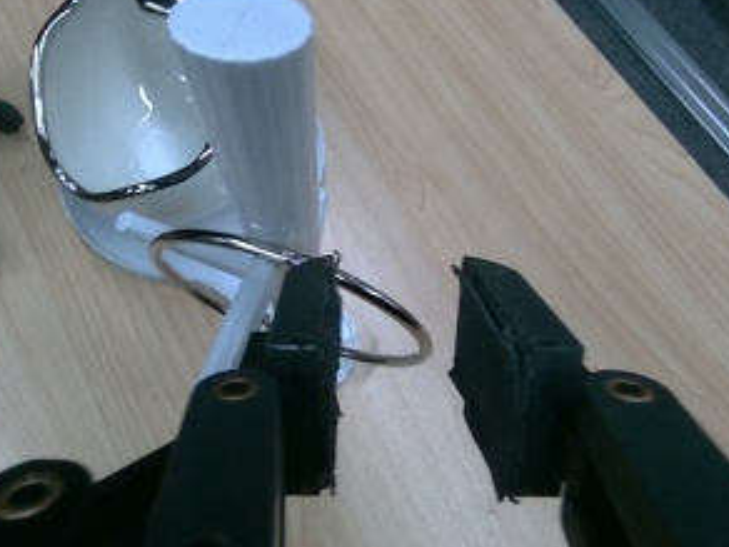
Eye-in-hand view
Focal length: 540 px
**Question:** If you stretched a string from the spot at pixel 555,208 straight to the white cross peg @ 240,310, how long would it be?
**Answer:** roughly 30.9 cm

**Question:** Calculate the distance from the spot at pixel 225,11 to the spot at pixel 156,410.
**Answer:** roughly 27.4 cm

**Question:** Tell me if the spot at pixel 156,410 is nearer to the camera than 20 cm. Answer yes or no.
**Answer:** no

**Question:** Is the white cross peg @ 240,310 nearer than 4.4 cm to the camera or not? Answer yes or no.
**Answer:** no

